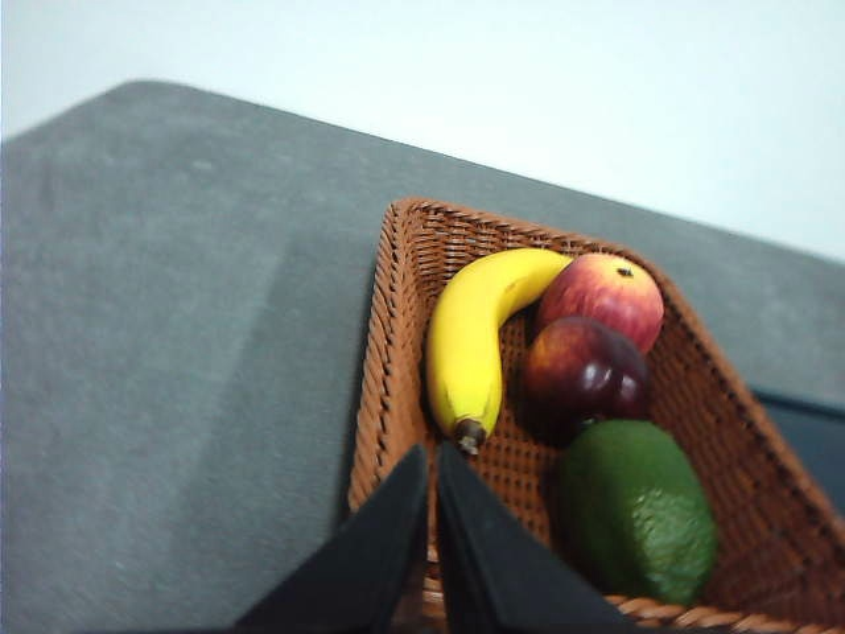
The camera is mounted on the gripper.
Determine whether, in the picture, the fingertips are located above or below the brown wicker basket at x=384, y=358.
below

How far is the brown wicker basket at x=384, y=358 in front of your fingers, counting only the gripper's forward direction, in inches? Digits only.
4.7

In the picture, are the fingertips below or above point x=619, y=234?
below

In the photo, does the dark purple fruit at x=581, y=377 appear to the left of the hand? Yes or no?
no

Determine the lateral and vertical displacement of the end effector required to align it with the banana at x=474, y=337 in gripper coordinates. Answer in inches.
right by 0.8, down by 1.7

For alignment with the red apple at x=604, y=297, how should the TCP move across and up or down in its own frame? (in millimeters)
right by 94, down by 35

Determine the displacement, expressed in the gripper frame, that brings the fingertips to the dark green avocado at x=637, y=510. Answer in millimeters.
right by 75, down by 74, forward by 79

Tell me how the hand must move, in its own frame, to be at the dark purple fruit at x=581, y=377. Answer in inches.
right by 2.8, down by 2.2, forward by 6.0

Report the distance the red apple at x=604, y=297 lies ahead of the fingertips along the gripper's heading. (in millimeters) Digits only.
210

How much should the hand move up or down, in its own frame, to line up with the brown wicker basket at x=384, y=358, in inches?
down by 1.2

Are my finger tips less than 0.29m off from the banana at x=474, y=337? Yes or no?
yes

